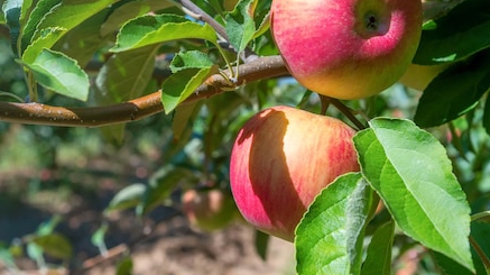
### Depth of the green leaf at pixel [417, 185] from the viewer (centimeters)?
Around 46.2 centimeters.

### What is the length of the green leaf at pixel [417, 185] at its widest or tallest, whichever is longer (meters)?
Around 0.085 meters.

